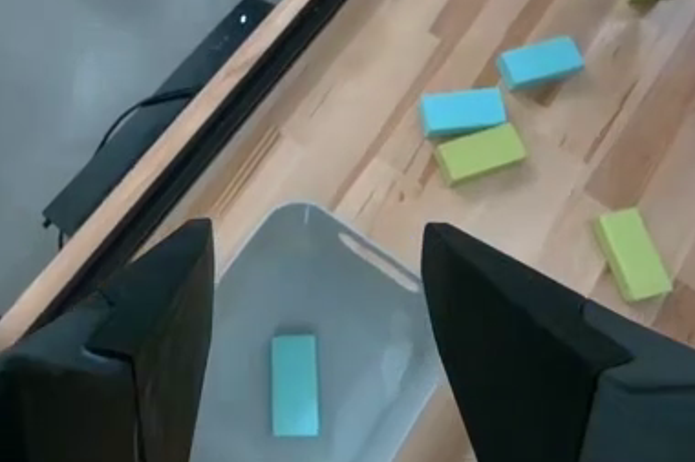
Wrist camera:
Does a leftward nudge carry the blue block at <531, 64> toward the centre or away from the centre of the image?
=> toward the centre
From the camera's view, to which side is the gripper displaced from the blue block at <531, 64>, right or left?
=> left
